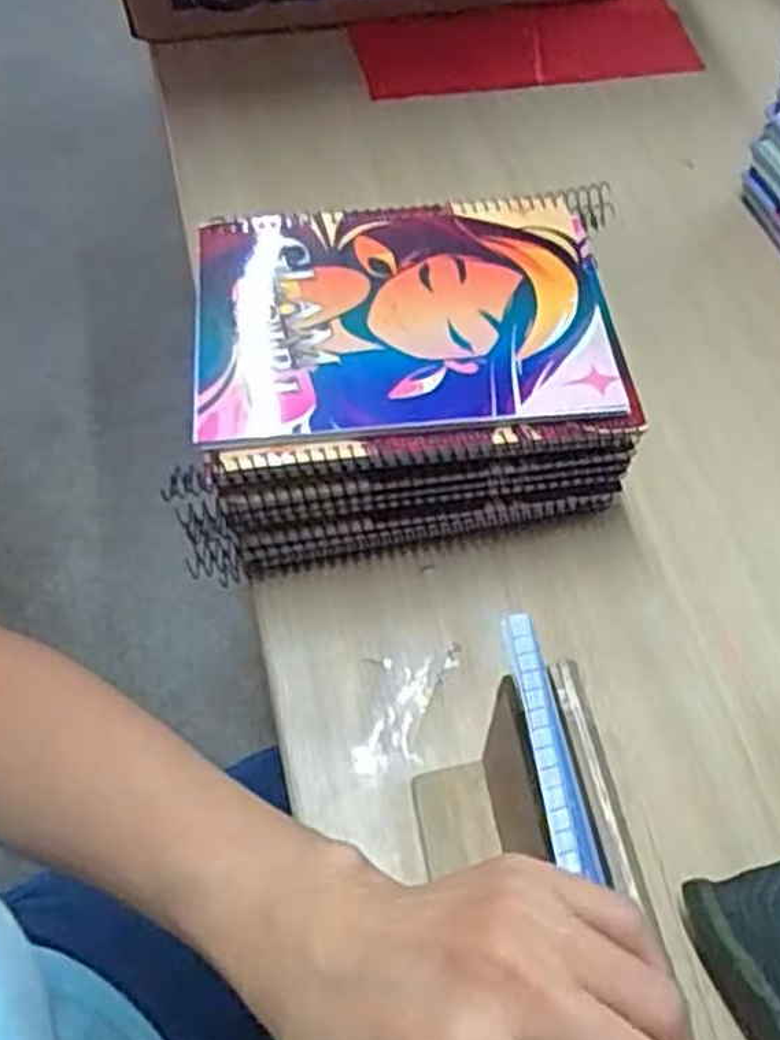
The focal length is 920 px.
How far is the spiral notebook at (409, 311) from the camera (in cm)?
45.9
